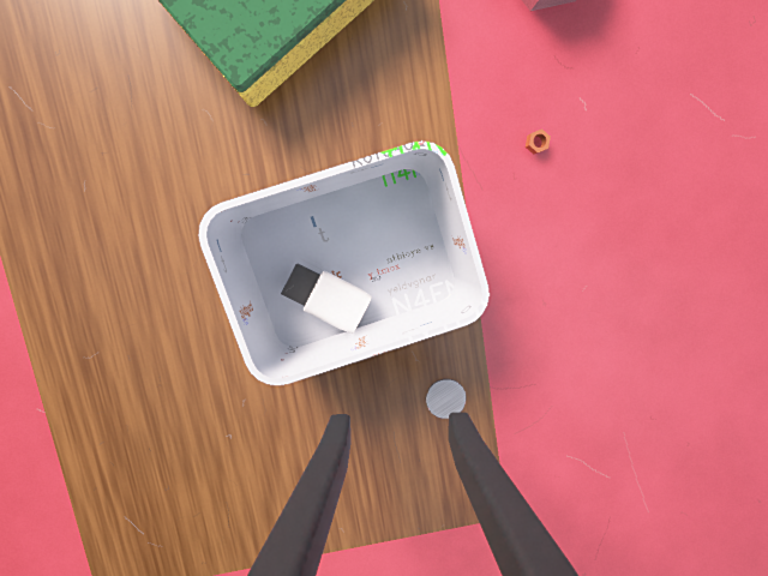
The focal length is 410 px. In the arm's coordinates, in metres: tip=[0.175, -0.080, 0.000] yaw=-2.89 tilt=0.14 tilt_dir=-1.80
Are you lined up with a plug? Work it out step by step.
Plug: at (327, 297)
Spot straight below the gripper: (390, 389)
Gap right in the picture ≈ -0.029 m
Gap up in the picture ≈ 0.051 m
Picture right, in the arm's axes = (cos(yaw), sin(yaw)) = (cos(-2.89), sin(-2.89)) = (-0.969, -0.249)
Picture up, in the arm's axes = (-sin(yaw), cos(yaw)) = (0.249, -0.969)
Move = gap right * picture right + gap up * picture up = -0.029 * (-0.969, -0.249) + 0.051 * (0.249, -0.969) = (0.041, -0.042) m
Target = tip + move = (0.175, -0.080) + (0.041, -0.042) = (0.216, -0.122) m
Length of the move = sqrt(0.041^2 + (-0.042)^2) = 0.059 m
Lined up (within 0.02 m)? 0.059 >= 0.02, so no
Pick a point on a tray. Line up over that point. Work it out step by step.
Tray: at (357, 243)
Spot straight below the gripper: (390, 389)
Gap right in the picture ≈ -0.016 m
Gap up in the picture ≈ 0.075 m
Picture right, in the arm's axes = (cos(yaw), sin(yaw)) = (cos(-2.89), sin(-2.89)) = (-0.969, -0.249)
Picture up, in the arm's axes = (-sin(yaw), cos(yaw)) = (0.249, -0.969)
Move = gap right * picture right + gap up * picture up = -0.016 * (-0.969, -0.249) + 0.075 * (0.249, -0.969) = (0.034, -0.069) m
Target = tip + move = (0.175, -0.080) + (0.034, -0.069) = (0.209, -0.149) m
Length of the move = sqrt(0.034^2 + (-0.069)^2) = 0.077 m
Lined up before moving (within 0.02 m)? 0.077 >= 0.02, so no
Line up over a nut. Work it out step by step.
Nut: at (541, 137)
Spot straight below the gripper: (390, 389)
Gap right in the picture ≈ 0.076 m
Gap up in the picture ≈ 0.125 m
Picture right, in the arm's axes = (cos(yaw), sin(yaw)) = (cos(-2.89), sin(-2.89)) = (-0.969, -0.249)
Picture up, in the arm's axes = (-sin(yaw), cos(yaw)) = (0.249, -0.969)
Move = gap right * picture right + gap up * picture up = 0.076 * (-0.969, -0.249) + 0.125 * (0.249, -0.969) = (-0.043, -0.140) m
Target = tip + move = (0.175, -0.080) + (-0.043, -0.140) = (0.132, -0.220) m
Length of the move = sqrt((-0.043)^2 + (-0.140)^2) = 0.146 m
Lined up before moving (within 0.02 m)? 0.146 >= 0.02, so no
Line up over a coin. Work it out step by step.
Coin: at (445, 397)
Spot straight below the gripper: (390, 389)
Gap right in the picture ≈ 0.029 m
Gap up in the picture ≈ -0.005 m
Picture right, in the arm's axes = (cos(yaw), sin(yaw)) = (cos(-2.89), sin(-2.89)) = (-0.969, -0.249)
Picture up, in the arm's axes = (-sin(yaw), cos(yaw)) = (0.249, -0.969)
Move = gap right * picture right + gap up * picture up = 0.029 * (-0.969, -0.249) + (-0.005) * (0.249, -0.969) = (-0.029, -0.002) m
Target = tip + move = (0.175, -0.080) + (-0.029, -0.002) = (0.146, -0.082) m
Length of the move = sqrt((-0.029)^2 + (-0.002)^2) = 0.029 m
Lined up before moving (within 0.02 m)? 0.029 >= 0.02, so no
